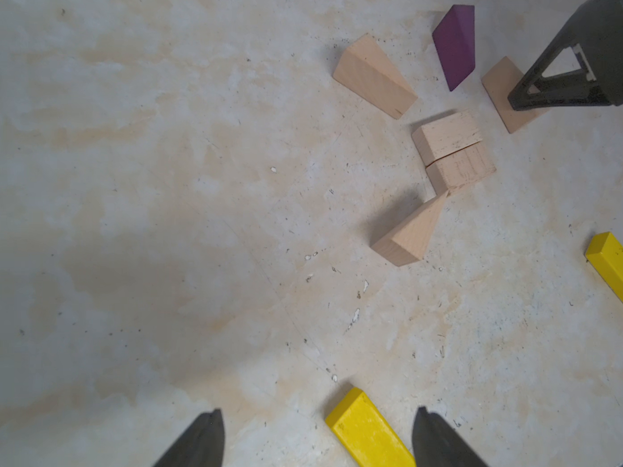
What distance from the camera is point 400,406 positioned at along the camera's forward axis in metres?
0.20

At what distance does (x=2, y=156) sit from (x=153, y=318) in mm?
115

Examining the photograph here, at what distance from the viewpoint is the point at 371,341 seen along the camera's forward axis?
0.21 metres

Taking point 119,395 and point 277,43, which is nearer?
point 119,395

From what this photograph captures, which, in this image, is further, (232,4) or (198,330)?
(232,4)

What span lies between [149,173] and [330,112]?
0.14m

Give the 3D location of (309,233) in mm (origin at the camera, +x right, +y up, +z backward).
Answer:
(-1, 0, -209)

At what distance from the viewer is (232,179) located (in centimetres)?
19.9

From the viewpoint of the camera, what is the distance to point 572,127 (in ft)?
1.08

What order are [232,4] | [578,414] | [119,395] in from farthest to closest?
[578,414]
[232,4]
[119,395]

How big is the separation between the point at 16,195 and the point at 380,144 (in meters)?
0.24

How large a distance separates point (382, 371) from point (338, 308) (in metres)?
0.05

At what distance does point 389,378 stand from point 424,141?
172 millimetres

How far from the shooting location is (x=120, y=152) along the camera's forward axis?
180 mm

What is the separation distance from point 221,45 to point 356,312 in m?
0.20

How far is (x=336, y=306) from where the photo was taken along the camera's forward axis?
204 millimetres

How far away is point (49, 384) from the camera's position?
0.15 m

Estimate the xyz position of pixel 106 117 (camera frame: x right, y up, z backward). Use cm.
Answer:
(-12.4, 6.6, -18.1)

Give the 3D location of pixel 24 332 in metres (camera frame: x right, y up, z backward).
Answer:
(-0.147, -0.047, -0.148)

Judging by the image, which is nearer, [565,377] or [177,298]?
[177,298]

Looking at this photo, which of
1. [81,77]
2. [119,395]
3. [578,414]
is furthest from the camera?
[578,414]

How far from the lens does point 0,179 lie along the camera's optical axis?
15.8 cm

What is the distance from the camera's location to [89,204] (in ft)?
0.56
